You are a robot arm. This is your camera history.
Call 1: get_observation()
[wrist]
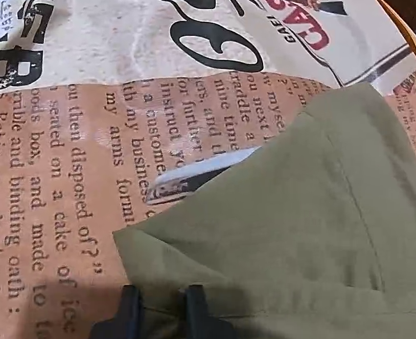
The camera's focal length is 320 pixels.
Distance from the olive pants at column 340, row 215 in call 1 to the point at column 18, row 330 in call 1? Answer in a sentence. They're about 0.146m apart.
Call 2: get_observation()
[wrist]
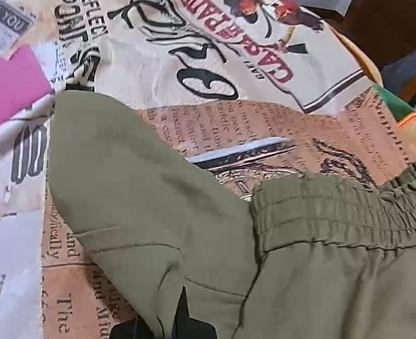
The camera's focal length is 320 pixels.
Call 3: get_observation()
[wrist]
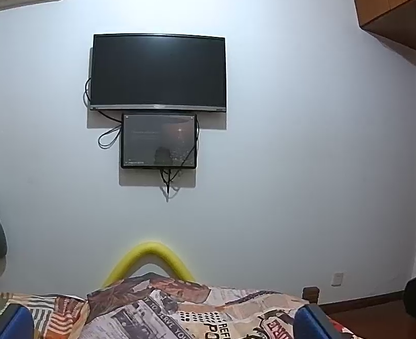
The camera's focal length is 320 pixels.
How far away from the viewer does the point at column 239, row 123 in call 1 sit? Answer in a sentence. That's 0.184m.
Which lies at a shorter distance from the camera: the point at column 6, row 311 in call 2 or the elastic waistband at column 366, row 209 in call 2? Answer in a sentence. That would be the point at column 6, row 311 in call 2.
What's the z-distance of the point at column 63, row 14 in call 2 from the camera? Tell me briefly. 0.391m or so.
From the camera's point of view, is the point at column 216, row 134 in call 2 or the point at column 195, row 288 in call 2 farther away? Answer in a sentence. I think the point at column 216, row 134 in call 2.
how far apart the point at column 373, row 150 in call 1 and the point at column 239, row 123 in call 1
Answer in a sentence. The distance is about 0.079m.
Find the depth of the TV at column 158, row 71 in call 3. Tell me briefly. Looks like 1.604m.
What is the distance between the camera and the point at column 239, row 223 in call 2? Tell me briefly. Roughly 0.162m from the viewpoint.
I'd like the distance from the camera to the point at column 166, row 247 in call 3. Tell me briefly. About 1.692m.
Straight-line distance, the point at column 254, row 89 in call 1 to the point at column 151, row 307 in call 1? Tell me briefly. About 0.142m apart.
